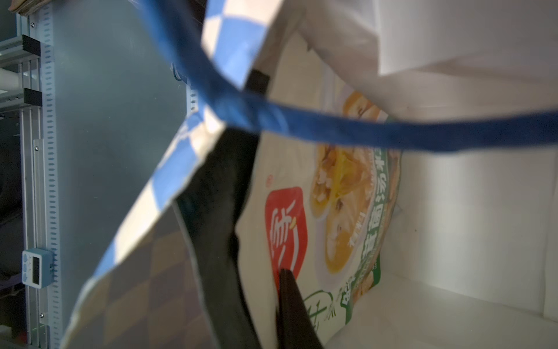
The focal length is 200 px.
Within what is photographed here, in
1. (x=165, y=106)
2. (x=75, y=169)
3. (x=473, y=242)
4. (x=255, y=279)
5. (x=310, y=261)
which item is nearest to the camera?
(x=255, y=279)

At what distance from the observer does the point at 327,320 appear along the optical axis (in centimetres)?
14.0

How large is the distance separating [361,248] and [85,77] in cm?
57.6

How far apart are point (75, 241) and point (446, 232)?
2.224 ft

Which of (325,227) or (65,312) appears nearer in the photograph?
(325,227)

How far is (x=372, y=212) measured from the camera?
17.2 cm

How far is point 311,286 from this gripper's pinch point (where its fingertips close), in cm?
3.7

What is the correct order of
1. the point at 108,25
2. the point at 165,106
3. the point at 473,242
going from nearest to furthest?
the point at 473,242, the point at 165,106, the point at 108,25

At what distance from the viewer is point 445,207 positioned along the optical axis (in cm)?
23.8

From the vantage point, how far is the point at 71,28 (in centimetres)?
41.0

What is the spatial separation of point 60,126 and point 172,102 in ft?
0.98

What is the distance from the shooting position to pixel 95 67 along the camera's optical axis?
0.40 meters

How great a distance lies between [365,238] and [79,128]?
1.852 feet

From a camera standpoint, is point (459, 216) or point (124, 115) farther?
point (124, 115)

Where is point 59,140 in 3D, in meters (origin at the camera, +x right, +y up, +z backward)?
(-0.476, 0.062, -0.429)

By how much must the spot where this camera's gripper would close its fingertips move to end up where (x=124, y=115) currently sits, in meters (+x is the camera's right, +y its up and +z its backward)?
(-0.292, 0.151, -0.281)

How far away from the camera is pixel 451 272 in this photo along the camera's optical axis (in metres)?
0.24

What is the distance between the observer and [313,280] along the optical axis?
0.12 meters

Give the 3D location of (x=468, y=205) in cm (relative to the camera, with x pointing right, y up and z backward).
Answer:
(22.9, -3.8, -23.0)

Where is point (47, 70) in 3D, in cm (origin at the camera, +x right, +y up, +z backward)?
(-50.7, 20.9, -43.3)

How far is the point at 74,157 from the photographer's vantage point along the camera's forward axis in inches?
16.46

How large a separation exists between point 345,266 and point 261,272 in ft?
0.33

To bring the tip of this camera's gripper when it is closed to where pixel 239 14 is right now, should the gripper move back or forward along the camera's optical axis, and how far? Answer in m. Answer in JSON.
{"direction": "back", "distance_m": 0.046}

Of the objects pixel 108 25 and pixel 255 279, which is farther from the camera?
pixel 108 25

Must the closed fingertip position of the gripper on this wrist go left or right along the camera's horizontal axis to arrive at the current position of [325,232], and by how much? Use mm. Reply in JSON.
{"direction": "right", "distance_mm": 32}

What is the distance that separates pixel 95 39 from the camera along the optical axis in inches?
15.47

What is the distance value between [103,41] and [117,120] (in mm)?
152
